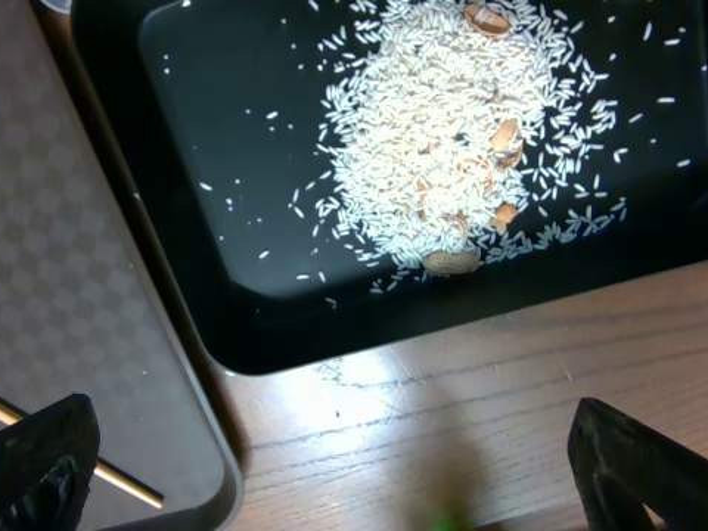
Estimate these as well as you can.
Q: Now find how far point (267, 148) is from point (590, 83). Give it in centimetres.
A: Estimated: 15.7 cm.
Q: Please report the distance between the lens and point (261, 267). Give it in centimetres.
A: It's roughly 25.8 cm from the lens.
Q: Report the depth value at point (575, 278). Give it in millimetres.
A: 237 mm from the camera.
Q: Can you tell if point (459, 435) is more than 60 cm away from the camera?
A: no
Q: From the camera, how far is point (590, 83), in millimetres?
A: Depth: 230 mm.
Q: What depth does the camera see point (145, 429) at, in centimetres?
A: Estimated at 28.9 cm.
